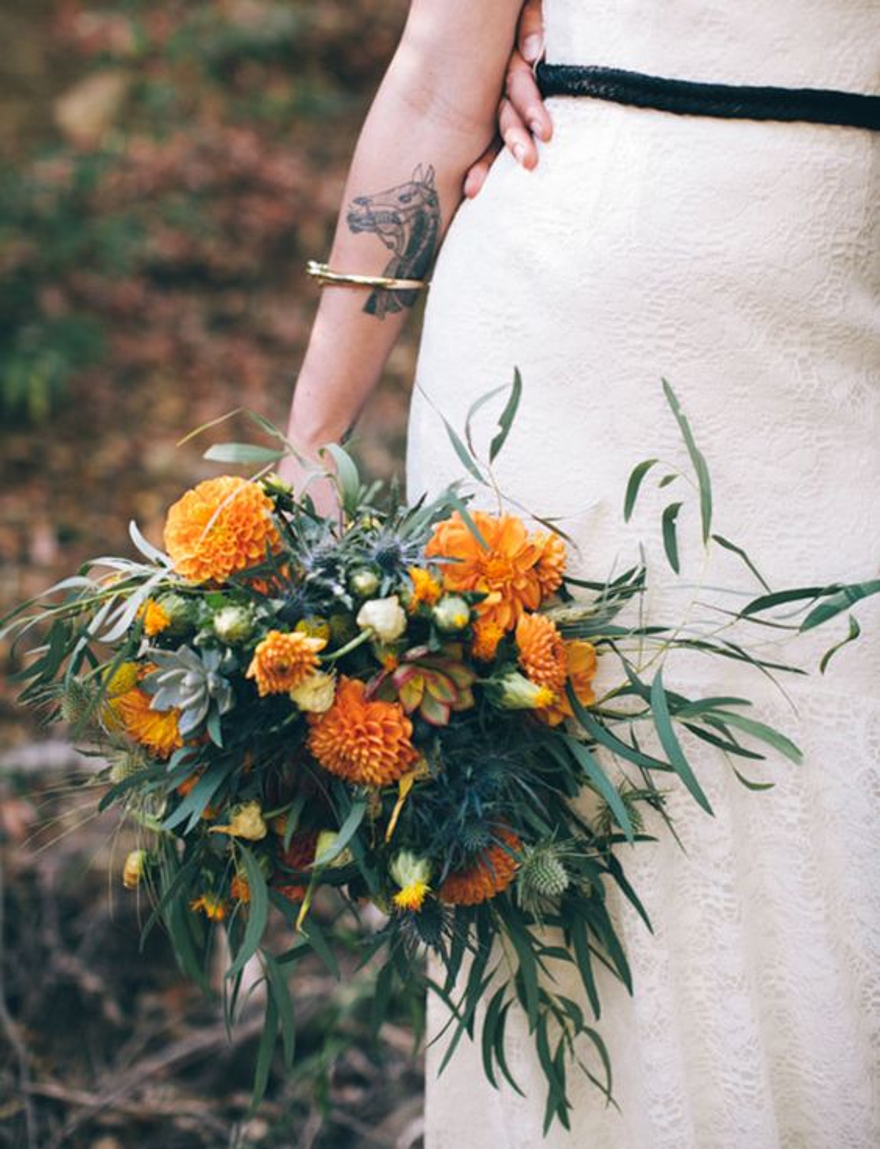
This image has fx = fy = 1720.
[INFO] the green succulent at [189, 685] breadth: 5 cm
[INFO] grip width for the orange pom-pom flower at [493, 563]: 7 cm
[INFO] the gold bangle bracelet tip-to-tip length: 7 cm
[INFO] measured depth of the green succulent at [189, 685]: 87 cm
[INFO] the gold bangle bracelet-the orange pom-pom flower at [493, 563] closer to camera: the orange pom-pom flower
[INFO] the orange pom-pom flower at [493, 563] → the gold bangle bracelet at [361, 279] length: 24 cm
